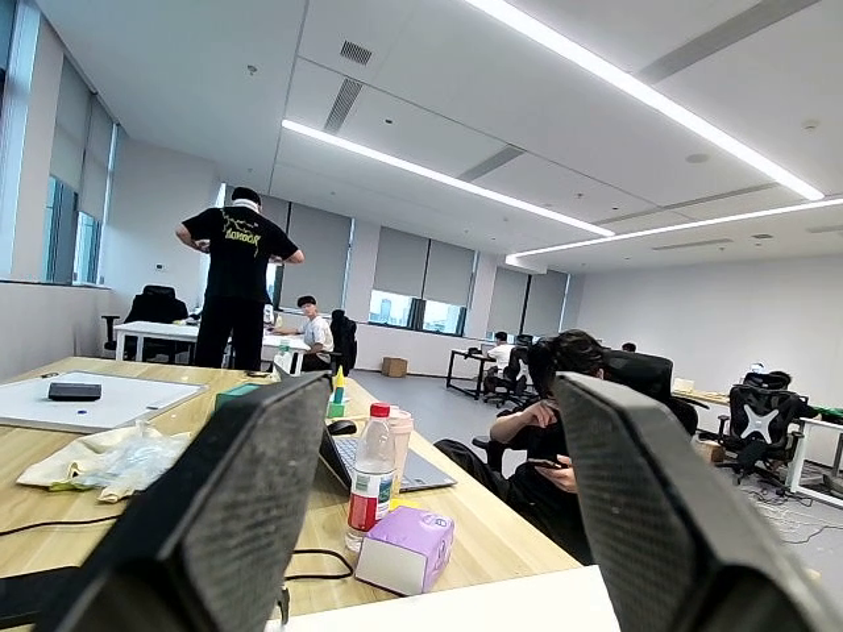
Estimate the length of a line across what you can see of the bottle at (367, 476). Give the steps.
Physical span ~ 5.2 cm
Edges: (353, 475), (391, 480)
Span in pixels = sqrt((391 - 353)**2 + (480 - 475)**2) = 38 px
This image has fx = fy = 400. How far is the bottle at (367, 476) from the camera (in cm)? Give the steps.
Depth = focal length * physical span / span in pixels = 400 * 5.2 / 38 = 54.7 cm
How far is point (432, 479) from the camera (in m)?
0.761
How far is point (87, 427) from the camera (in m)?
0.718
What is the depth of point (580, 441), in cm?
8.4
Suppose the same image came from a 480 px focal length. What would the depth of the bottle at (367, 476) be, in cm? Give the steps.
Depth = focal length * physical span / span in pixels = 480 * 5.2 / 38 = 65.7 cm
